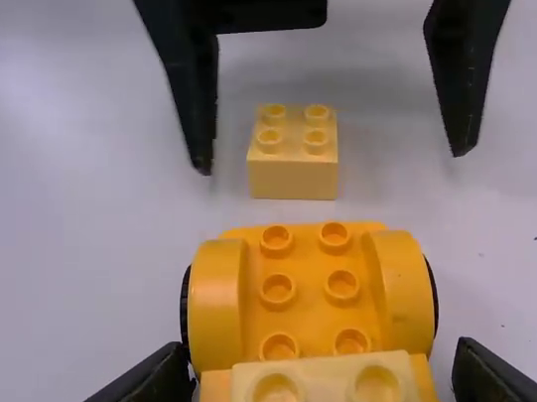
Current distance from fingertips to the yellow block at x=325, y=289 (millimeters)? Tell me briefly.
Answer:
Measured at the fingertips, my distance to the yellow block at x=325, y=289 is 17 mm.
